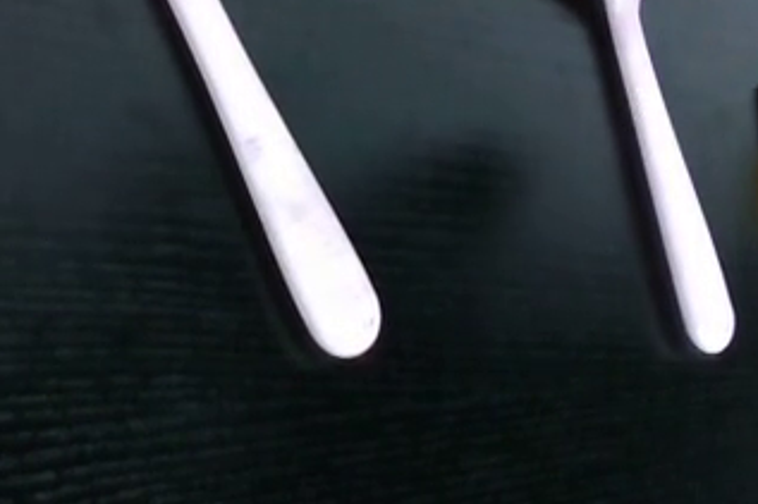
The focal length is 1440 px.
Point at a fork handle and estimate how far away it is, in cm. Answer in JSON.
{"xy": [697, 273], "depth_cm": 46.2}
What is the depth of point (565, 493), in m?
0.408
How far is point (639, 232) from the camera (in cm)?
45.7
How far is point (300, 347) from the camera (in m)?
0.357
